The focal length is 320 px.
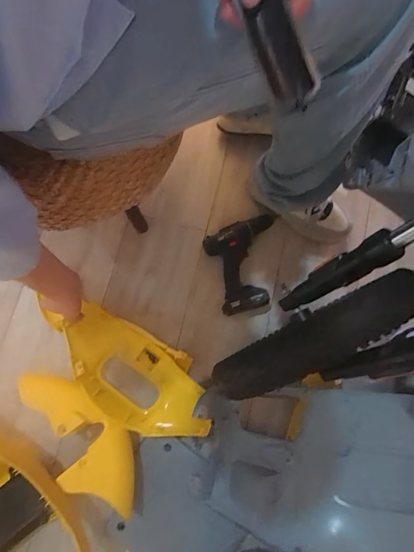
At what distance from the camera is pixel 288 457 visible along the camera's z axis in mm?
636

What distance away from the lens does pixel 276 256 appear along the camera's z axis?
802 mm

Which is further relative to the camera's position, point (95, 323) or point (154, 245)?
point (154, 245)

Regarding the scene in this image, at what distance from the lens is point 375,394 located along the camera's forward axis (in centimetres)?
61.2

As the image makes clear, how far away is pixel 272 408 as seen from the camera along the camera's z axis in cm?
73.3

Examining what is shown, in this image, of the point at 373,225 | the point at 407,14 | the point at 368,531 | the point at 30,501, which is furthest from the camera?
the point at 373,225

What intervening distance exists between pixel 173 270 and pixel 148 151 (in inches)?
12.36

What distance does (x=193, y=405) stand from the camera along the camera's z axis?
0.667m

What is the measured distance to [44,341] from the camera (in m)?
0.770

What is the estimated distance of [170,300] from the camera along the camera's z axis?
0.765 meters

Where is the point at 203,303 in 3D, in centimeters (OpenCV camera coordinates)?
(-0.9, 6.6, 76.3)

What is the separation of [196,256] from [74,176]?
1.158 feet

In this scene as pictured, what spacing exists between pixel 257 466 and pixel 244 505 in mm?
74

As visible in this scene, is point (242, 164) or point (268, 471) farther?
point (242, 164)

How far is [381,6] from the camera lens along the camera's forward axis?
12.53 inches

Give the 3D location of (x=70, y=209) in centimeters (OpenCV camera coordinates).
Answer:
(-22.3, -10.8, 52.3)

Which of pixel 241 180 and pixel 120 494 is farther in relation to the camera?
pixel 241 180

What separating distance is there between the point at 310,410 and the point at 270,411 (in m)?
0.123

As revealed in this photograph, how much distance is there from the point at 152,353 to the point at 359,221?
607 millimetres

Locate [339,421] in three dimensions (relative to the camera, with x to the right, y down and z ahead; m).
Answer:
(0.254, 0.279, 0.614)

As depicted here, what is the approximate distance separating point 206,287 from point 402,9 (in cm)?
57.0

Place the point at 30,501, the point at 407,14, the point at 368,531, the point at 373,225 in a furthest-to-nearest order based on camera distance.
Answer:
the point at 373,225 → the point at 30,501 → the point at 368,531 → the point at 407,14

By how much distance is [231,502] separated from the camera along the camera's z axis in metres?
0.636
